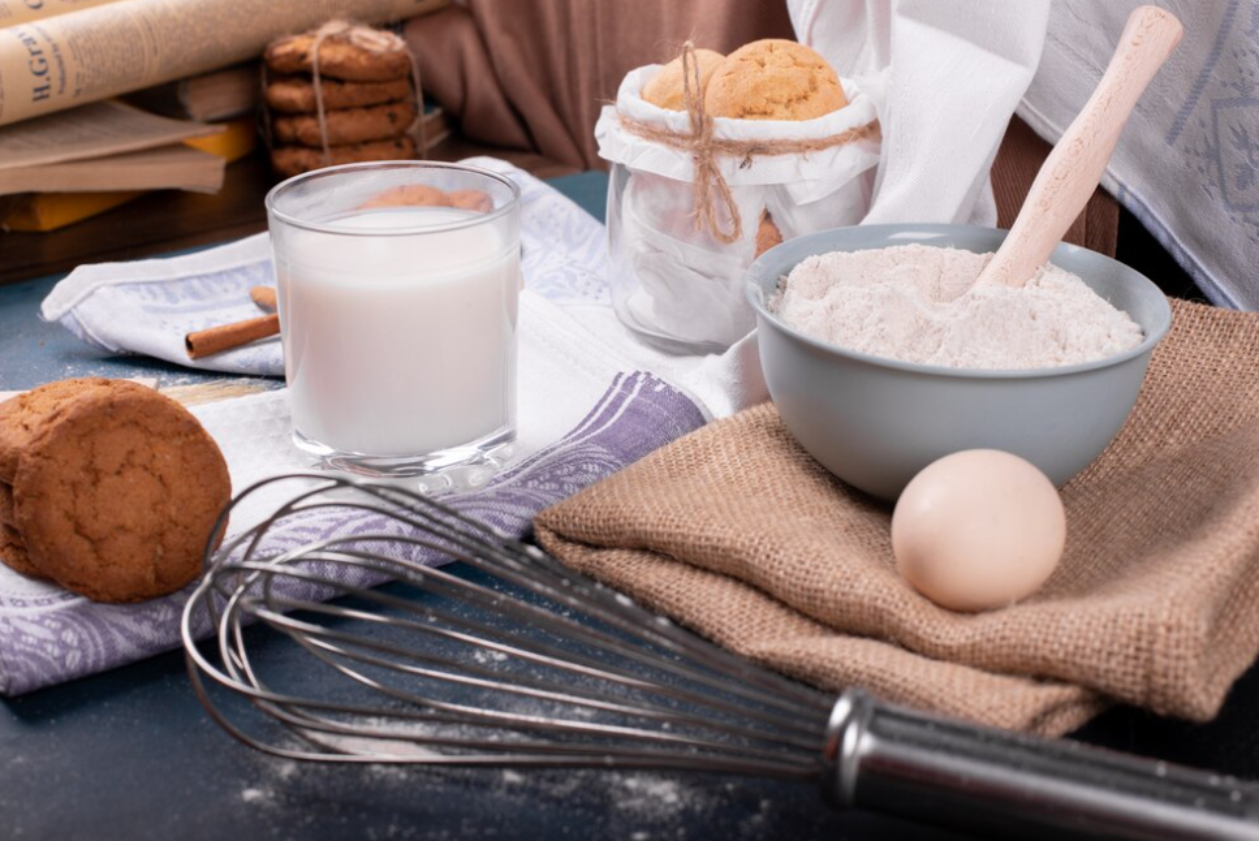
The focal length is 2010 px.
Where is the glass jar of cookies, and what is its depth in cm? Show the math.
Location: (725, 180)
Edge pixels: (624, 320), (816, 55)
Span in pixels = sqrt((816 - 624)^2 + (320 - 55)^2) = 327 px
True span: about 11.6 cm
Distance from the camera = focal length * true span / span in pixels = 2010 * 11.6 / 327 = 71.3 cm
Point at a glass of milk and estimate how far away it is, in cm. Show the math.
Location: (400, 313)
Edge pixels: (384, 162), (413, 474)
Span in pixels = sqrt((413 - 384)^2 + (474 - 162)^2) = 313 px
True span: about 9.9 cm
Distance from the camera = focal length * true span / span in pixels = 2010 * 9.9 / 313 = 63.6 cm
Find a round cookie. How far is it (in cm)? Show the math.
Location: (120, 496)
Edge pixels: (68, 587), (172, 400)
Span in pixels = sqrt((172 - 68)^2 + (587 - 400)^2) = 214 px
True span: about 6.2 cm
Distance from the camera = focal length * true span / span in pixels = 2010 * 6.2 / 214 = 58.2 cm
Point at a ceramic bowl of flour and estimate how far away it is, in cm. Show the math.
Location: (935, 397)
Edge pixels: (767, 374), (1142, 378)
Span in pixels = sqrt((1142 - 767)^2 + (378 - 374)^2) = 375 px
True span: about 11.1 cm
Distance from the camera = focal length * true span / span in pixels = 2010 * 11.1 / 375 = 59.5 cm
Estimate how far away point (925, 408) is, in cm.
58.6
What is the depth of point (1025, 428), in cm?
58.7
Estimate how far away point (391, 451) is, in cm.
64.1
